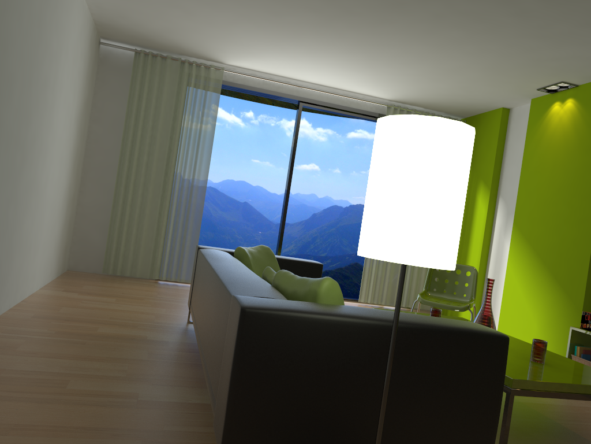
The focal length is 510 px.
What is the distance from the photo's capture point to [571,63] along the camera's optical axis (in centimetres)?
445

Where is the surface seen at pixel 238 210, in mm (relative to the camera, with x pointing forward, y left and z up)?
(12498, 1388, 289)

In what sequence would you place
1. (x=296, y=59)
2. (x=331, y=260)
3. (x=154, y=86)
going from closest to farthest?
(x=296, y=59) → (x=154, y=86) → (x=331, y=260)

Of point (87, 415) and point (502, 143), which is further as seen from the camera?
point (502, 143)

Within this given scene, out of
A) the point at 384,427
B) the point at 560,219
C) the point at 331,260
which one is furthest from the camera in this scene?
the point at 331,260

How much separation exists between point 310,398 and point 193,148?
4722 millimetres

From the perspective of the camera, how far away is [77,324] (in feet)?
11.6

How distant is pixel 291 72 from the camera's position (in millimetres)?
5966

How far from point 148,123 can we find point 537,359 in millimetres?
4665

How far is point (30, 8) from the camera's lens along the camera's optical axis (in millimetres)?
3163

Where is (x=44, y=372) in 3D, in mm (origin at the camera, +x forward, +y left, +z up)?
(2532, 1241, -744)

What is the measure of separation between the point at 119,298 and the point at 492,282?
319 cm

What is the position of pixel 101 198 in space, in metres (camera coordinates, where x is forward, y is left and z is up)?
(5.88, 2.23, 0.28)

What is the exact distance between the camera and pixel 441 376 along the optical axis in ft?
5.90

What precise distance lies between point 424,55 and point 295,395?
3952 mm

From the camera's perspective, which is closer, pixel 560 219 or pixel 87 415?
pixel 87 415

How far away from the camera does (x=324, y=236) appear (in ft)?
41.8

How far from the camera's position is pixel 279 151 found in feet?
41.6

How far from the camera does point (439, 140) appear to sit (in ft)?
4.41

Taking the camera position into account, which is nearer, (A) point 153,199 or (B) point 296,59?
(B) point 296,59

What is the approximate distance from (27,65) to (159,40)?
2459mm

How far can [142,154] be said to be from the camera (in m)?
5.85

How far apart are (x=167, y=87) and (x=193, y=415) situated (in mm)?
4463
